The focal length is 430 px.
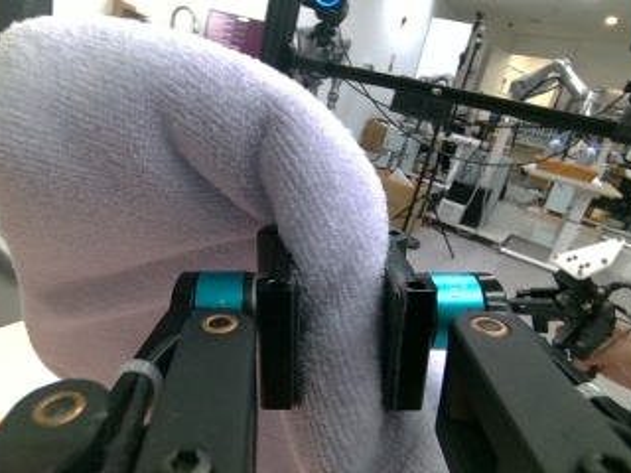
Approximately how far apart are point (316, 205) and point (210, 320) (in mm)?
30

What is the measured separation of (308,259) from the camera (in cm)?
8.5

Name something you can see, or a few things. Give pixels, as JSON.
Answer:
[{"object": "towel", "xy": [166, 178]}]

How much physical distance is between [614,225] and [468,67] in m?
2.480

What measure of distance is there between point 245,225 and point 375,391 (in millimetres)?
46

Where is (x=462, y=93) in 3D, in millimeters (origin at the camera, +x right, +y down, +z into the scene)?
(390, -383, 1168)

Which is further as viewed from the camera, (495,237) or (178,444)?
(495,237)

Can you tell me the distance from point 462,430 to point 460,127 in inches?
175.80

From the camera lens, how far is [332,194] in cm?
8.5

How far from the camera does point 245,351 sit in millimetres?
63

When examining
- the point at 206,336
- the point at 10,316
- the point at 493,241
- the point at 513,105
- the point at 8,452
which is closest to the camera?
the point at 8,452

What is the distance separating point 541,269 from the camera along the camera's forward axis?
3280 millimetres

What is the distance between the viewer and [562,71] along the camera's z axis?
9.371ft

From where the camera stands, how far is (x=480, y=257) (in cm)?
320.2

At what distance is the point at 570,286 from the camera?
50.4 centimetres

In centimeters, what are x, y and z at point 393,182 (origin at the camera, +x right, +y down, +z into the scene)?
(56.1, -39.7, 317.0)

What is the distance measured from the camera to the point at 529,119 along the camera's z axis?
109.9cm

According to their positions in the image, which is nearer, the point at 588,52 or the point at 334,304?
the point at 334,304
